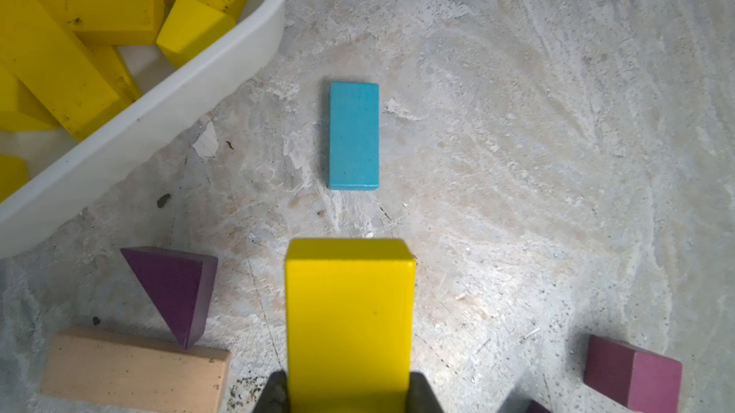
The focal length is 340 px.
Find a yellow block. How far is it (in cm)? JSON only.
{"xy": [348, 312], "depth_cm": 7.4}
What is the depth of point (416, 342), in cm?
20.3
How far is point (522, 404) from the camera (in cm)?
20.6
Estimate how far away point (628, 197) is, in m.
0.224
